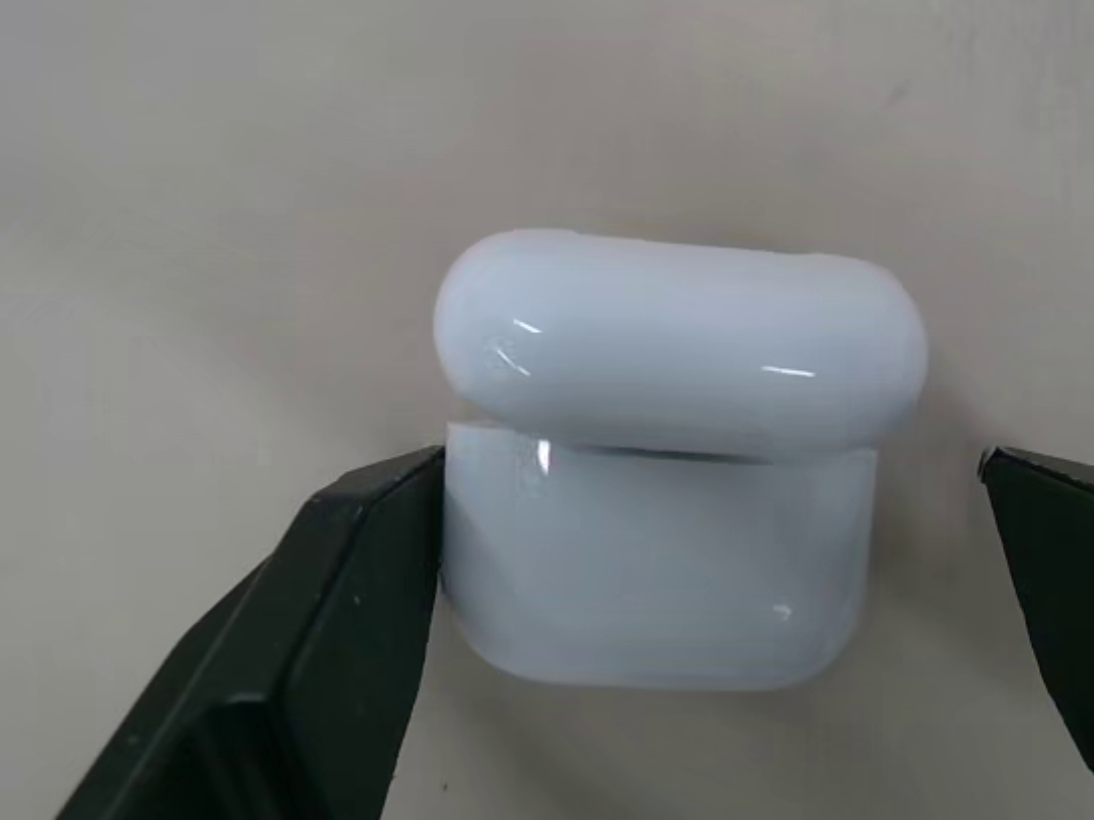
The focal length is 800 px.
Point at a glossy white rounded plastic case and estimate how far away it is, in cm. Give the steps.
Position in the image: (675, 486)
Edges: (646, 687), (689, 246)
Size in the image = √((689 − 646)² + (687 − 246)²) = 443 px
Real size ≈ 4.8 cm
Distance from the camera = focal length × real size / size in the image = 800 × 4.8 / 443 = 8.7 cm
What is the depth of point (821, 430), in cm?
7.7
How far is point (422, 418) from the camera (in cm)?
9.6
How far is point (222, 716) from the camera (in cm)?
5.8
